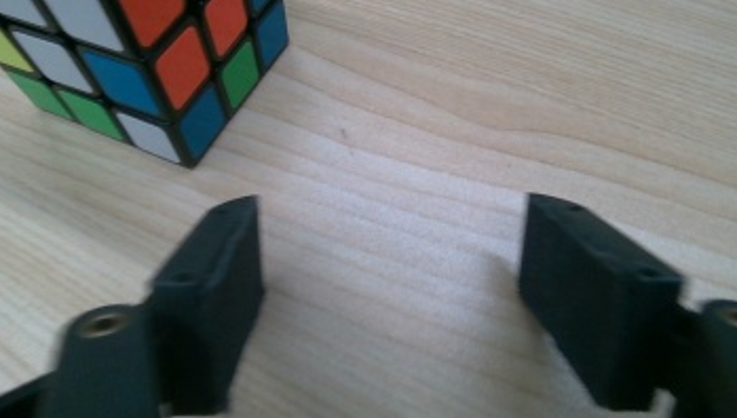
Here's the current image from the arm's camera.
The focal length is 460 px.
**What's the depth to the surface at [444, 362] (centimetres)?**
10 cm.

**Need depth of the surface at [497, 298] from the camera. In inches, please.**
4 in.

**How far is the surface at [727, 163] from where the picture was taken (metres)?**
0.13 m.

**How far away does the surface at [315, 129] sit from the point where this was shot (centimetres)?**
13 cm.

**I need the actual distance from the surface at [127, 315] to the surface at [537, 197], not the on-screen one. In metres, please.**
0.07 m.

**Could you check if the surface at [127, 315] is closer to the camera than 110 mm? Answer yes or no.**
Yes.

